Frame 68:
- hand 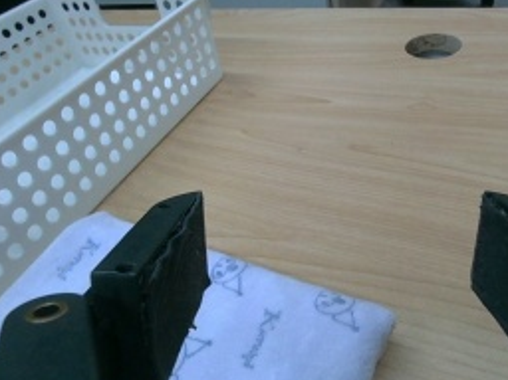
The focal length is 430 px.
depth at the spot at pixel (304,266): 9 inches
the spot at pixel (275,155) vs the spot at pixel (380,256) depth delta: 3 inches
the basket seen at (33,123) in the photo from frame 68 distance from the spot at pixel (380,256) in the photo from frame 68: 8 inches
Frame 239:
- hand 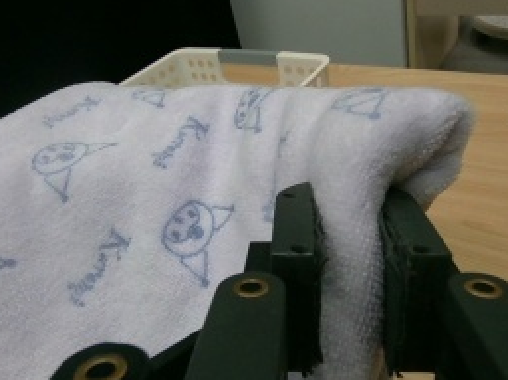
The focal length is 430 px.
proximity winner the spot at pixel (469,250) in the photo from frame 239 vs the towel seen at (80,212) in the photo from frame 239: the towel seen at (80,212) in the photo from frame 239
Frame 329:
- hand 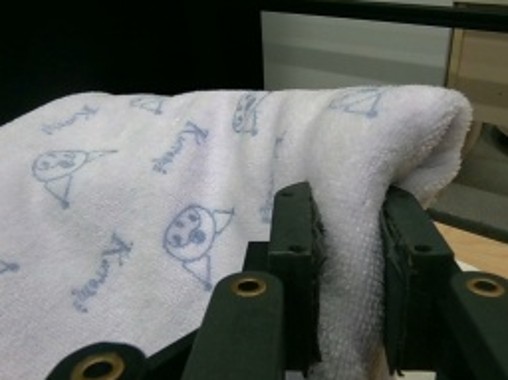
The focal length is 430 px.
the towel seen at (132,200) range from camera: 5 inches
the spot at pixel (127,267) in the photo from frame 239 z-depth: 5 inches
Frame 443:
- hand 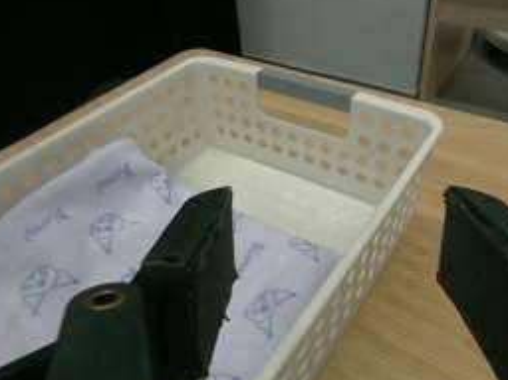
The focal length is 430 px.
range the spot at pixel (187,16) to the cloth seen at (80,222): 46 inches
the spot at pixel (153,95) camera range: 13 inches
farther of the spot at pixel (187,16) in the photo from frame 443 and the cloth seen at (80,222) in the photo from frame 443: the spot at pixel (187,16) in the photo from frame 443
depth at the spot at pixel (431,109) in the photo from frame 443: 16 inches
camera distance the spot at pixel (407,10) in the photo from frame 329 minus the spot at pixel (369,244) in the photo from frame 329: 36 inches
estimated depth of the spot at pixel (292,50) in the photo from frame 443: 60 inches
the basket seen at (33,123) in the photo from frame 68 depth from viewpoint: 10 inches
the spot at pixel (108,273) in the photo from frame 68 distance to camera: 3 inches
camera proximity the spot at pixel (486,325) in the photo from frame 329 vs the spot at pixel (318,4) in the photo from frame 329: the spot at pixel (486,325) in the photo from frame 329
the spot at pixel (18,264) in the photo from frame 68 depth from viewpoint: 11 inches
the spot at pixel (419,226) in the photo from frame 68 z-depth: 9 inches
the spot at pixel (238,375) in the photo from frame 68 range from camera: 7 inches
